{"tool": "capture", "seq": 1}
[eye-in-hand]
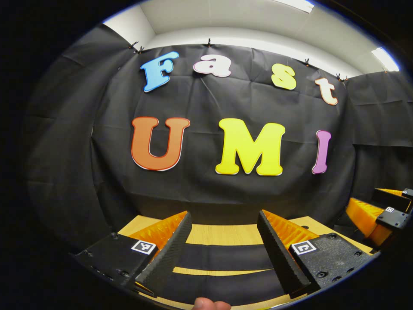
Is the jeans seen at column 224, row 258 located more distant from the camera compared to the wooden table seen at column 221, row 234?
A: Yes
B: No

B

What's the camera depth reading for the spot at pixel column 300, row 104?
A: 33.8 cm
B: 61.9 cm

B

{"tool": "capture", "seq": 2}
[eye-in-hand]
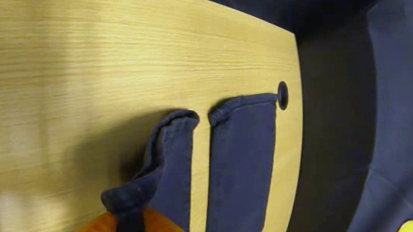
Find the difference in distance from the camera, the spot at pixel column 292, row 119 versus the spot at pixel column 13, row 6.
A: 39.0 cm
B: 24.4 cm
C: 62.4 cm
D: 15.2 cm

A

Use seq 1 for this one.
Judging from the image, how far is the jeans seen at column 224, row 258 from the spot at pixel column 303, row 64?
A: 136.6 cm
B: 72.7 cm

A

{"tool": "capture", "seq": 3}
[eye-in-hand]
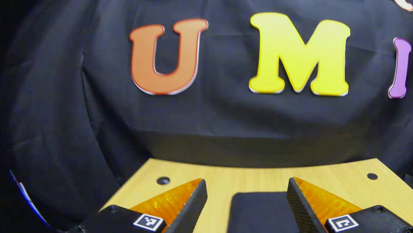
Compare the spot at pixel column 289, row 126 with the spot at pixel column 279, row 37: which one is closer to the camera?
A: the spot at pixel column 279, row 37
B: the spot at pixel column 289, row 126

A

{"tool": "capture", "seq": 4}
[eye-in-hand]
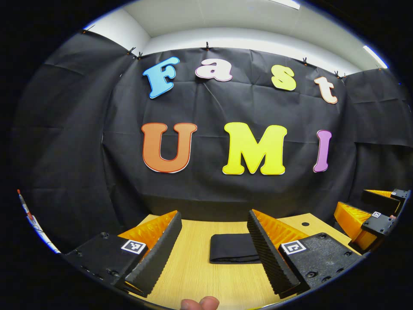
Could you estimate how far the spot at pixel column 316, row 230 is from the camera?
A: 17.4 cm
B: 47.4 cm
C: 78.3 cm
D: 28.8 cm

B

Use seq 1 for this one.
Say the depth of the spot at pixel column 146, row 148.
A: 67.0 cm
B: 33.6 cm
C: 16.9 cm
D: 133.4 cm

A

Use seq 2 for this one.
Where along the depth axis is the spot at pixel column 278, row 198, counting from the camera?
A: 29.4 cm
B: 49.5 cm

B

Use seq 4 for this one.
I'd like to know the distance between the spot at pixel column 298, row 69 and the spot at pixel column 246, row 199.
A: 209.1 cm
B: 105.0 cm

B

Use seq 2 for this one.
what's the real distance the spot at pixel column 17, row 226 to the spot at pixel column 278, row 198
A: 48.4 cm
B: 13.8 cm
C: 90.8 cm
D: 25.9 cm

A

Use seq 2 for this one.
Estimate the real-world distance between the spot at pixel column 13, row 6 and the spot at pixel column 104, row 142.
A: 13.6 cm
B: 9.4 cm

A

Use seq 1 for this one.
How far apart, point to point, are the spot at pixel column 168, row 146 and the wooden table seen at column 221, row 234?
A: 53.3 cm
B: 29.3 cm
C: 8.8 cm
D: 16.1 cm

A

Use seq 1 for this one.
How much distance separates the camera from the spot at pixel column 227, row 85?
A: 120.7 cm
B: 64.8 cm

B

